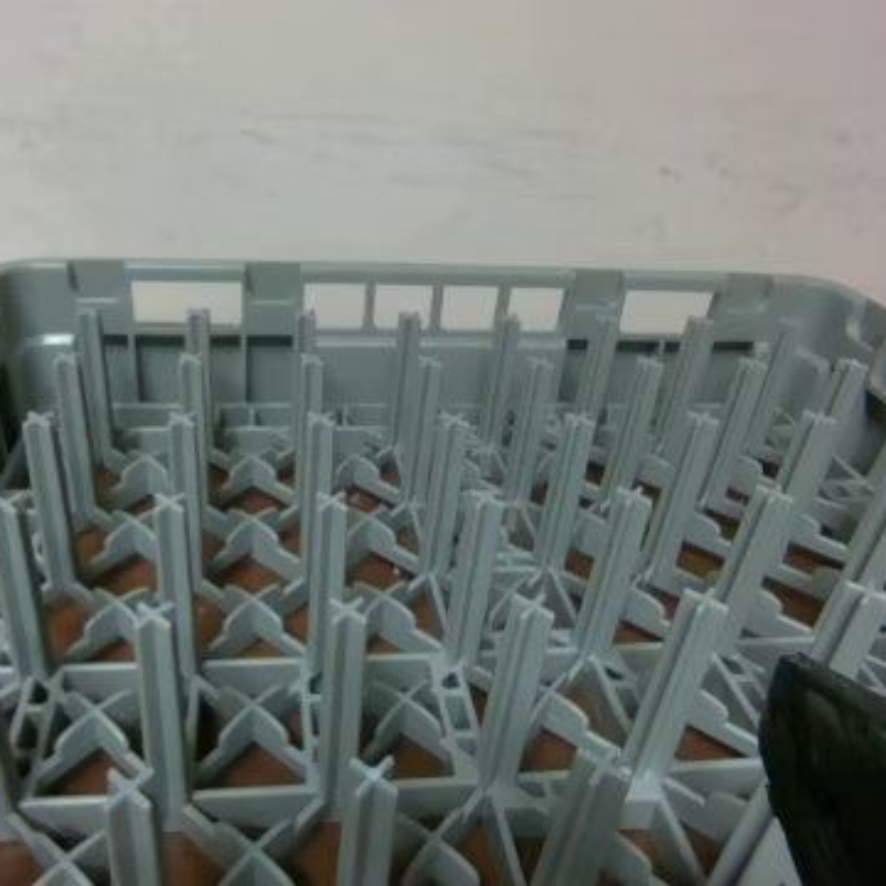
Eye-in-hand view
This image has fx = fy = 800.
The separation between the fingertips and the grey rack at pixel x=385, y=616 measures 235 mm.
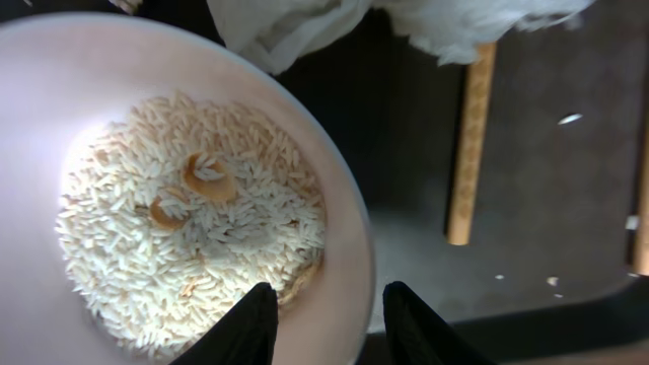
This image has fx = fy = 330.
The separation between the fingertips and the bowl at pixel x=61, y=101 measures 94 mm.
